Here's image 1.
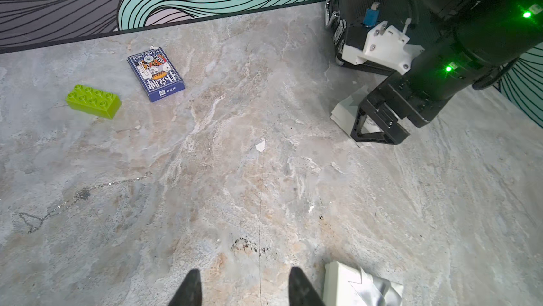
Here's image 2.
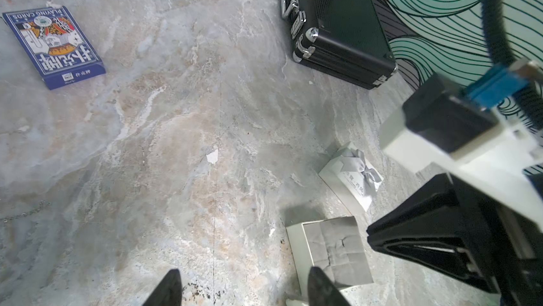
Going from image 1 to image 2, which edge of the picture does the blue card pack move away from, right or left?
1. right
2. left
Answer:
1. right
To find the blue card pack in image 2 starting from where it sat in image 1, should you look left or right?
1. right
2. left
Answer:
2. left
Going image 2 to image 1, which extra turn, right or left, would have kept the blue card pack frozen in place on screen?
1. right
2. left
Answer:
1. right
